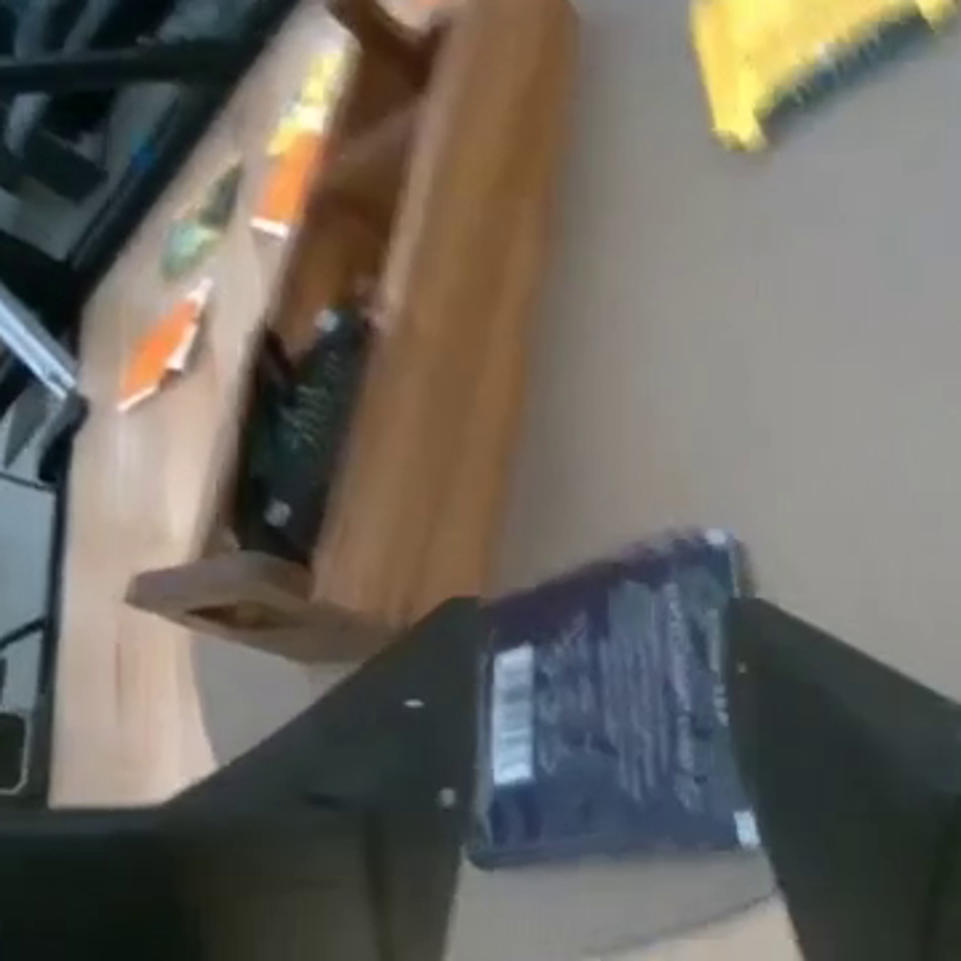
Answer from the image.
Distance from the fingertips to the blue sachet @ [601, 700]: 7.7 cm.
